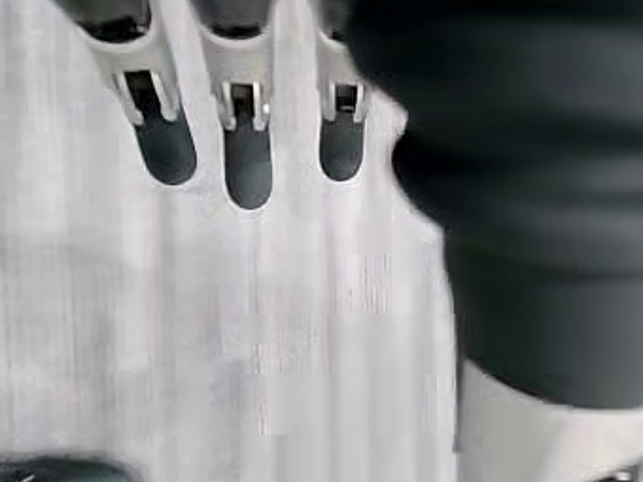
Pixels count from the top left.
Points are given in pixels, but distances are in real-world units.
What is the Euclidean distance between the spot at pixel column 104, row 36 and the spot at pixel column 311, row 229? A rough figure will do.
55 cm.

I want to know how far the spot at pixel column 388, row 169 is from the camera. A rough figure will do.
73 cm.

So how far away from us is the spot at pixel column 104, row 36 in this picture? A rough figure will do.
13 cm.

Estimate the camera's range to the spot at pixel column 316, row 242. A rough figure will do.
68 cm.

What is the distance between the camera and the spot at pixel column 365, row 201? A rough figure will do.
71 cm.

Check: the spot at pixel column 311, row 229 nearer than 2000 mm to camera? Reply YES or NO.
YES.

